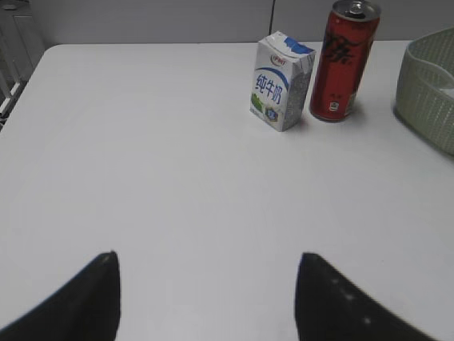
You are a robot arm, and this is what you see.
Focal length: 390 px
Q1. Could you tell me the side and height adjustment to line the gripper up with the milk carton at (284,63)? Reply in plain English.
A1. Roughly 9.1 cm to the right and 3.2 cm up.

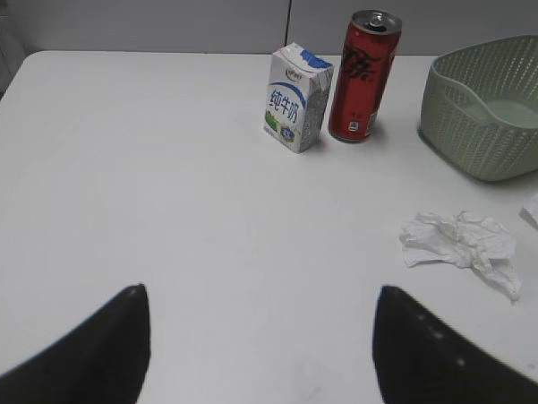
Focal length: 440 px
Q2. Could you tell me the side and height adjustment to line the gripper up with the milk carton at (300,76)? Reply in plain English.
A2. Roughly 4.5 cm to the right and 2.9 cm up.

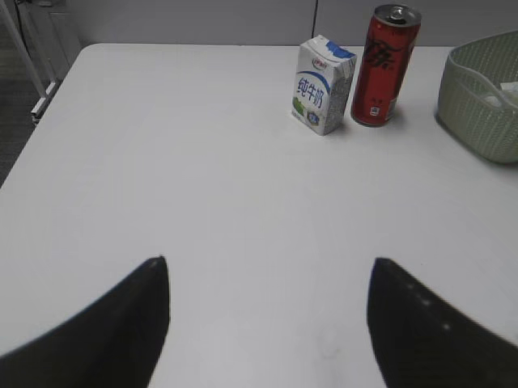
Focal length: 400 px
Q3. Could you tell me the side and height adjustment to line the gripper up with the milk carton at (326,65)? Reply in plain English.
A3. Roughly 7.0 cm to the right and 3.4 cm up.

